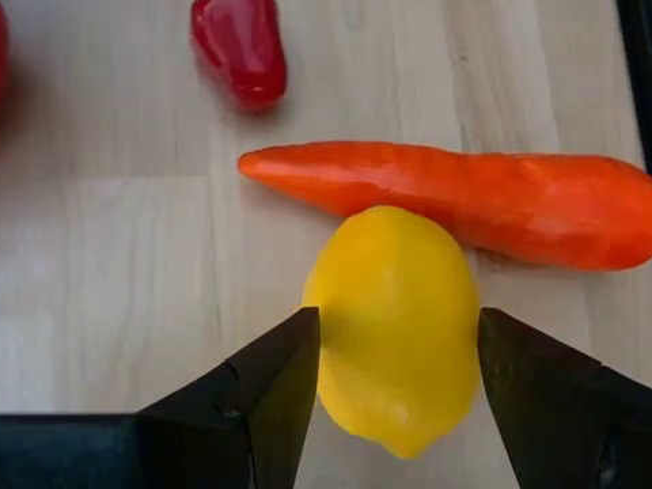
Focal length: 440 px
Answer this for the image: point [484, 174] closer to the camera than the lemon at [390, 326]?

no

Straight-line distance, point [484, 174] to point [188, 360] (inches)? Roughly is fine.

4 inches

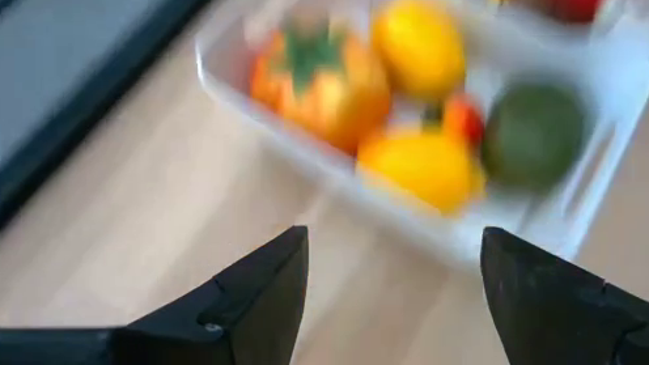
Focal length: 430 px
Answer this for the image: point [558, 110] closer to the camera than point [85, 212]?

yes

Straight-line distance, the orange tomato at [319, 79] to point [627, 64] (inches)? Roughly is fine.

6 inches

